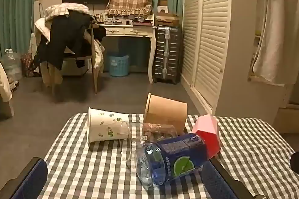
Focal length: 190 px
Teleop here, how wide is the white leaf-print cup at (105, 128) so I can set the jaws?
57 millimeters
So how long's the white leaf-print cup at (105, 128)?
81 millimeters
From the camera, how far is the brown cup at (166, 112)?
380 millimeters
